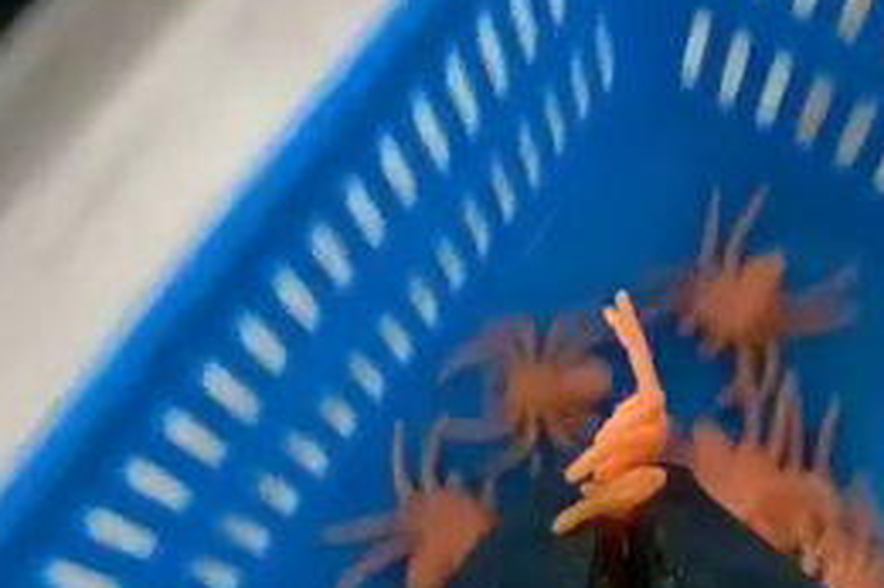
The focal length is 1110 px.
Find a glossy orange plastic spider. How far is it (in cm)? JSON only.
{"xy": [725, 300], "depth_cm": 16.8}
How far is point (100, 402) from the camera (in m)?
0.12
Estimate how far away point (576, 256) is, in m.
0.17
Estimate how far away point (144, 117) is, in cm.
19.6
